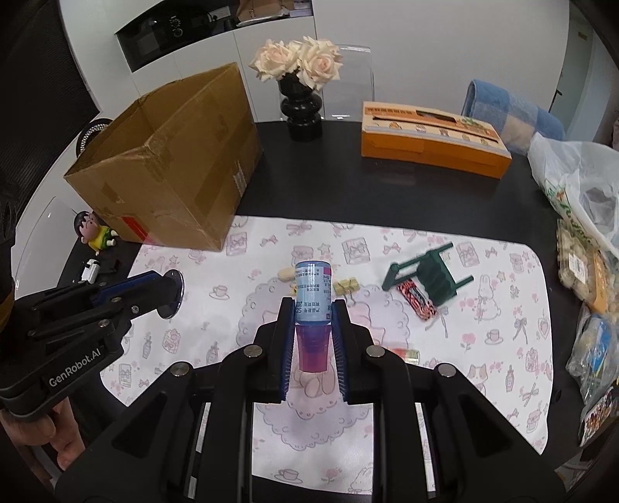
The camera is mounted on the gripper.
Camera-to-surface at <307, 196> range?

Looks like 16.4 in.

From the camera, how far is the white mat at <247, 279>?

Somewhere near 13.6 in.

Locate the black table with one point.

<332, 193>

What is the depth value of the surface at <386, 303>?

I'd estimate 11.9 in.

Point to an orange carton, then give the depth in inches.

<433, 142>, 15.1 in

